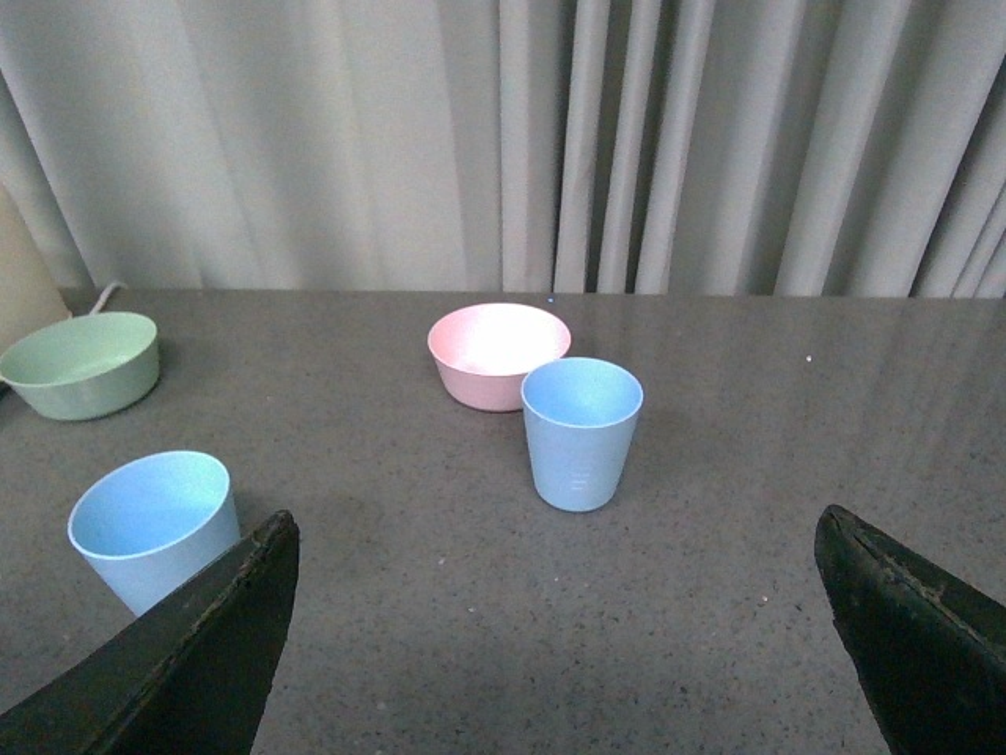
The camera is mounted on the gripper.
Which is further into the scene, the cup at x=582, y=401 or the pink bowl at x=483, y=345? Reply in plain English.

The pink bowl sits farther back.

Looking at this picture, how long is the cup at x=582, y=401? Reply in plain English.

Estimated 10.4 centimetres.

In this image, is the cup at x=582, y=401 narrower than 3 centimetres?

No

